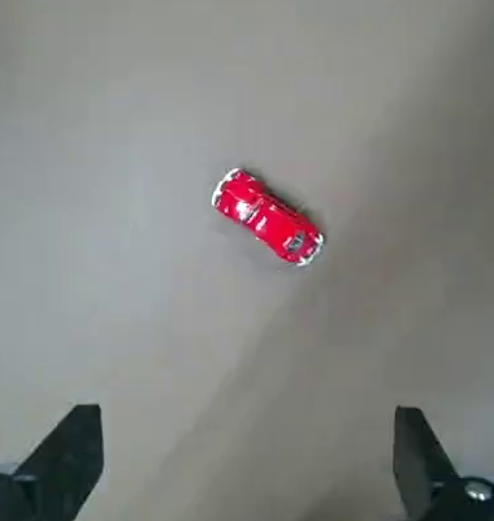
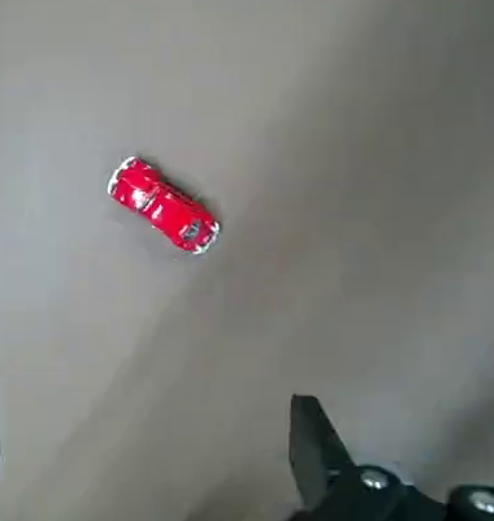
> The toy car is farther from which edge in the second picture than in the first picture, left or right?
Right.
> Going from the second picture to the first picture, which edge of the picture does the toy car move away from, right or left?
Left.
